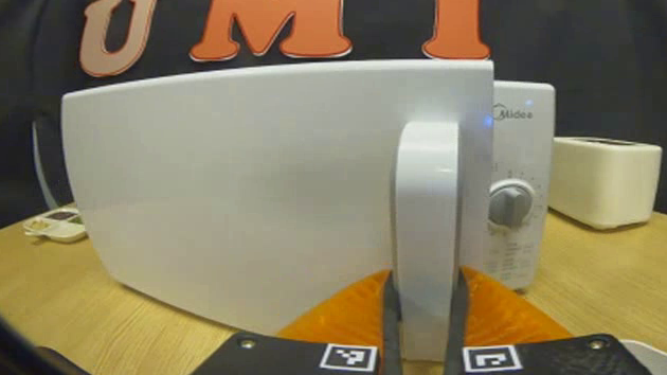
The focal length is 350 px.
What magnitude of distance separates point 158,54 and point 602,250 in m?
1.004

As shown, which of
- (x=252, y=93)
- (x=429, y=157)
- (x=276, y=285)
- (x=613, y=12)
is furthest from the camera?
(x=613, y=12)

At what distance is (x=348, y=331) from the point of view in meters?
0.103

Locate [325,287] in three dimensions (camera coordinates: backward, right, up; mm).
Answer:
(-172, -6, -60)

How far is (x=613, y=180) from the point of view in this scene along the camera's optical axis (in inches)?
11.74

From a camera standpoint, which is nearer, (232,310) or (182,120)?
(182,120)

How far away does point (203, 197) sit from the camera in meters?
0.174

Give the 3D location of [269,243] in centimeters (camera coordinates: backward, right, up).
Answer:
(-17.2, -3.4, -3.3)

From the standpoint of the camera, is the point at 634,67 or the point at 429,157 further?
the point at 634,67

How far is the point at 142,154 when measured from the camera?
6.94 inches

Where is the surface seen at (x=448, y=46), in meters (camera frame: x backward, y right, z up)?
(-0.598, 0.223, 0.325)

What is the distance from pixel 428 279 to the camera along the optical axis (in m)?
0.122

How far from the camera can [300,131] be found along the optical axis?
0.142 m

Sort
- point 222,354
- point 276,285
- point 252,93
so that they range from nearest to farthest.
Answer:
point 222,354
point 252,93
point 276,285

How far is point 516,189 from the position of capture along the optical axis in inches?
7.75

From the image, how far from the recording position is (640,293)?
0.182m

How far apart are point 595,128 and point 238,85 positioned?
25.00 inches

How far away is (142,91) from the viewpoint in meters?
0.159

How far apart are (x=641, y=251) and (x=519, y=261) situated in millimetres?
188

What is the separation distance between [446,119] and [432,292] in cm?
7.8

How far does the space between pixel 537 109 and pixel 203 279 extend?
24.8cm

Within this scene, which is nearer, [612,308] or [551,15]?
[612,308]

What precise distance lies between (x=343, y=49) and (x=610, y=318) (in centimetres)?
72.7
